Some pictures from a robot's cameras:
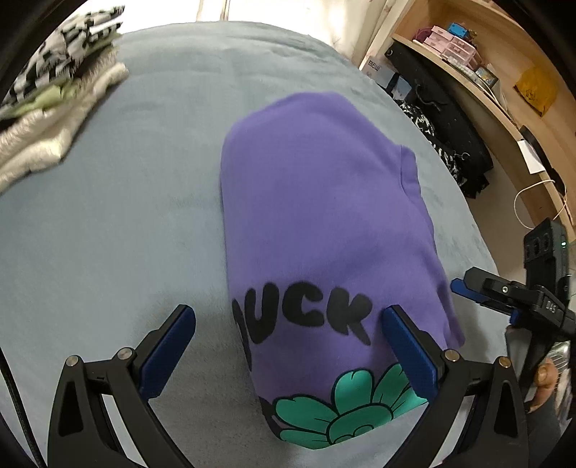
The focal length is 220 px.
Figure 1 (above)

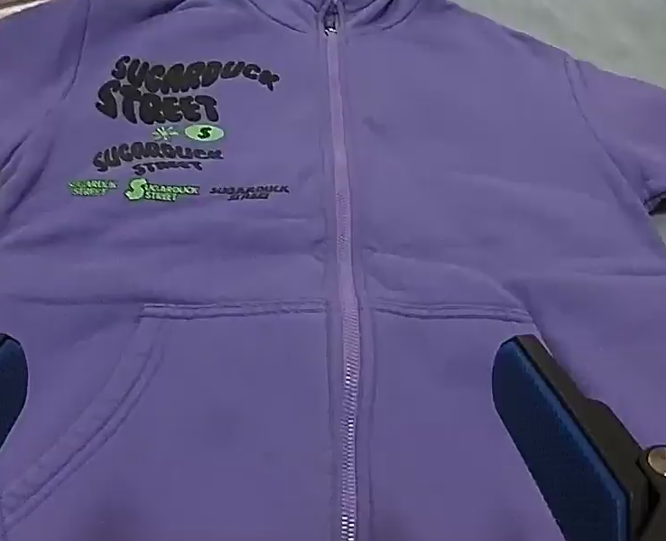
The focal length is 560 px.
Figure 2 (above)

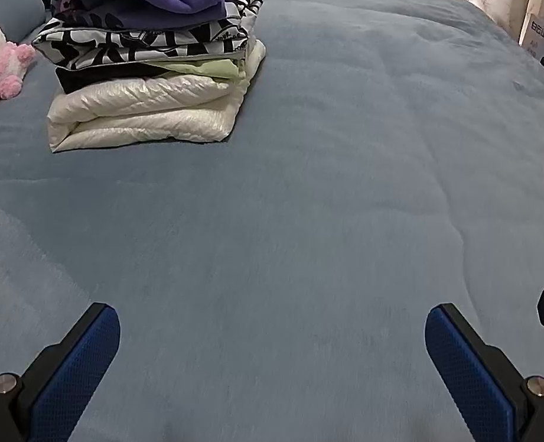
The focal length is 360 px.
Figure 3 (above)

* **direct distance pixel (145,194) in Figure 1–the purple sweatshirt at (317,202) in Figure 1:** 177 millimetres
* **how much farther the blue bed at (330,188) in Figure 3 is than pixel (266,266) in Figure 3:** 67 millimetres
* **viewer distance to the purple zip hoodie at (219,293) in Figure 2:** 312 millimetres
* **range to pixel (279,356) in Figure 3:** 295 millimetres
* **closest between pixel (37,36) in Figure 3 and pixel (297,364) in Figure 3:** pixel (297,364) in Figure 3
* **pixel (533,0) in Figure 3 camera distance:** 949 millimetres
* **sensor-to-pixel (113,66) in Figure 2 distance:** 411 millimetres
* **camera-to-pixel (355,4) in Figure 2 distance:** 501 millimetres
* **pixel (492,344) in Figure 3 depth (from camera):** 295 millimetres
